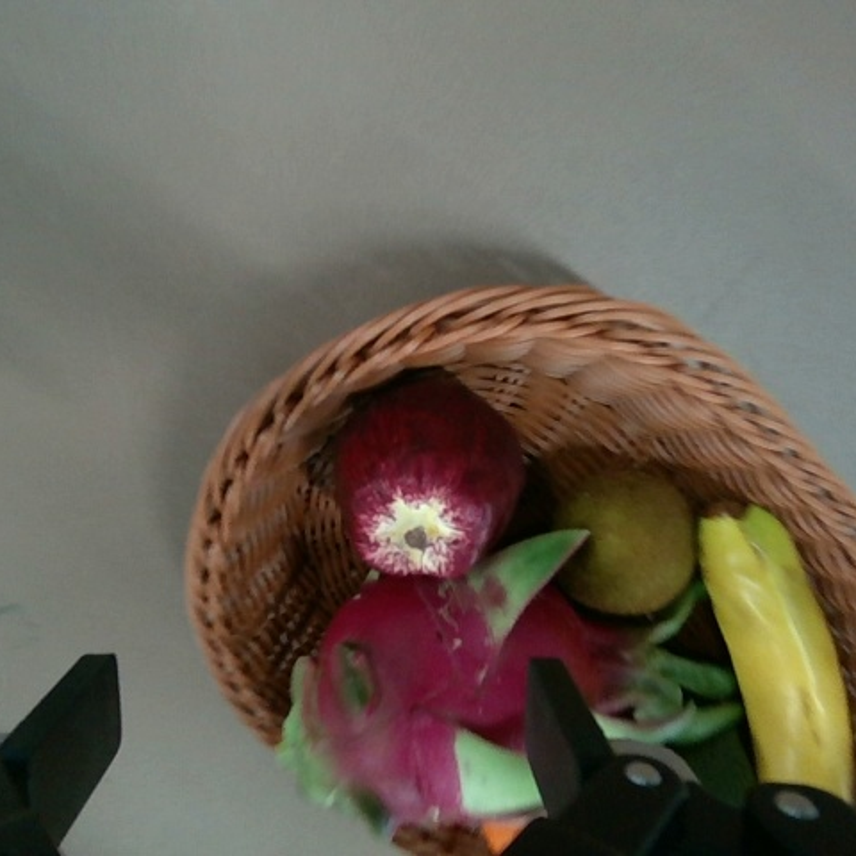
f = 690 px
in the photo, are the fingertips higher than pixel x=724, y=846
Yes
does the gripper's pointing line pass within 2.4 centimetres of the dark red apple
No
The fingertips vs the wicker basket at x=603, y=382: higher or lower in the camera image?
Lower
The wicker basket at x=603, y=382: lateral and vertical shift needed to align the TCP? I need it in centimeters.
right 10.3, then up 7.3
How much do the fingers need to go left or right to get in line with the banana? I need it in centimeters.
right 16.8
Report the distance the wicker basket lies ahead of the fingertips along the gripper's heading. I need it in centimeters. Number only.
11.3
